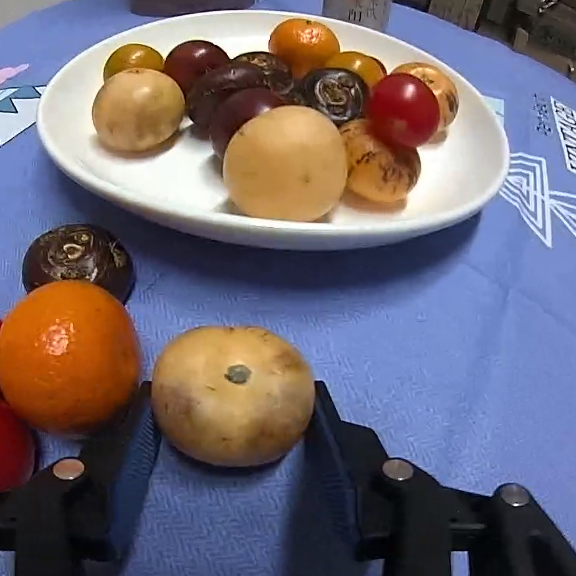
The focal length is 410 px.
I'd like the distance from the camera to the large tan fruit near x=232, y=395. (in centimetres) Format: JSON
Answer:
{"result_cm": 9.7}
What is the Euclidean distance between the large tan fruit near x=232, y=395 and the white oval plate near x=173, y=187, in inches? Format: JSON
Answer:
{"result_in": 4.2}
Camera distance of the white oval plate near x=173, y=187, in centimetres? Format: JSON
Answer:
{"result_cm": 17.3}
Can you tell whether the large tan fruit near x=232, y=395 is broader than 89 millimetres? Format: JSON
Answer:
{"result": false}
